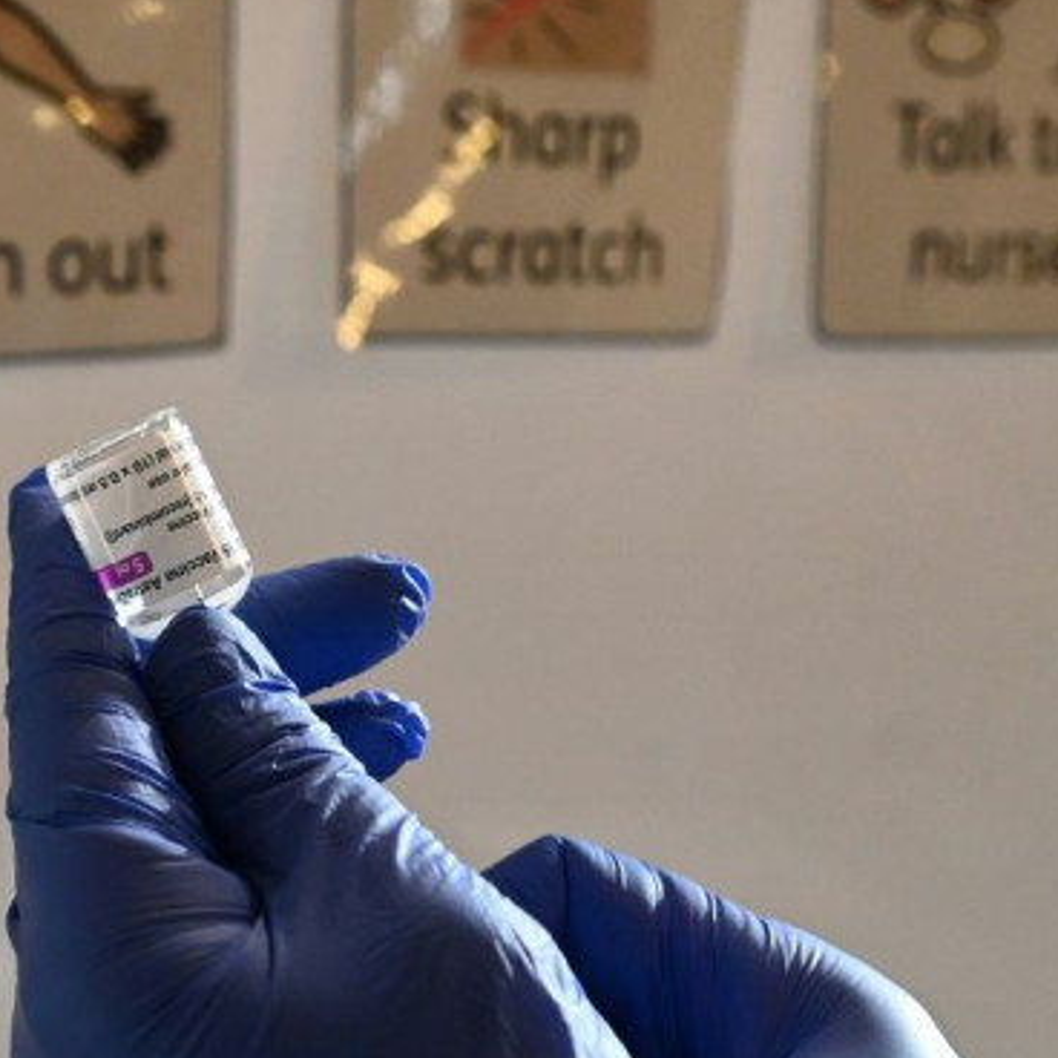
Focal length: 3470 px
gripper aperture needed for the vaccine vial @ x=150, y=521? Measure in cm. Digits only.
Answer: 2.1
Tell me how far into the scene the vaccine vial @ x=150, y=521 sits, measured from the camera. Measure in cm. Digits only.
Answer: 49.1
